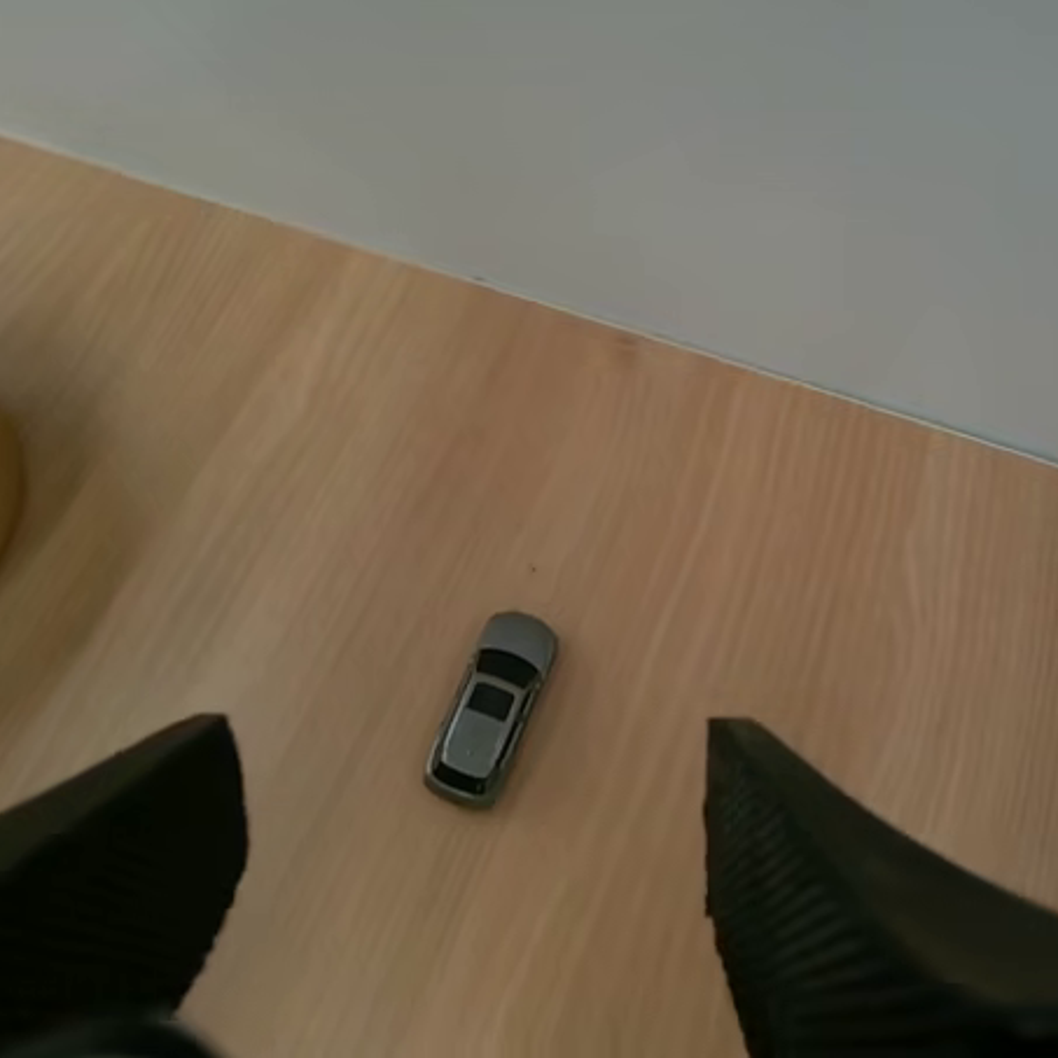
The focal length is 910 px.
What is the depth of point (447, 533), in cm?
34.7
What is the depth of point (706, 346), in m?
0.385
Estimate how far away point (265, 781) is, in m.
0.301
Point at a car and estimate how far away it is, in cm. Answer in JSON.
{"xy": [472, 753], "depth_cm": 28.7}
